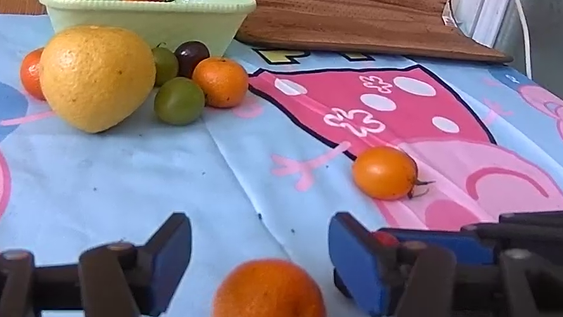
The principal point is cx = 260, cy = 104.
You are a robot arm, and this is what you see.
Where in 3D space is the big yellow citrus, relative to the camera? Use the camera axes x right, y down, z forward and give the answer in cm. (-8.5, -1.9, 22.6)
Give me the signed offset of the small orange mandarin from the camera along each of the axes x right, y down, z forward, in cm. (0.0, 6.2, 14.4)
